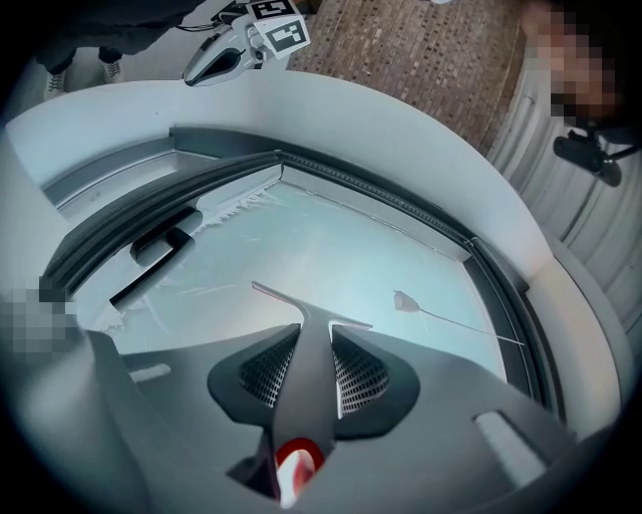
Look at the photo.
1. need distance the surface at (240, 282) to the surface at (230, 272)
2.2 cm.
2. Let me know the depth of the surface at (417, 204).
44.5 cm.
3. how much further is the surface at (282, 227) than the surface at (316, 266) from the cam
4.4 cm.
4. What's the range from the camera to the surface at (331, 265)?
25.9 cm.
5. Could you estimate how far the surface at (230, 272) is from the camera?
19.0 cm.
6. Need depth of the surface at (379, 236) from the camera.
39.0 cm.
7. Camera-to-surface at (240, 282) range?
18.6 cm.
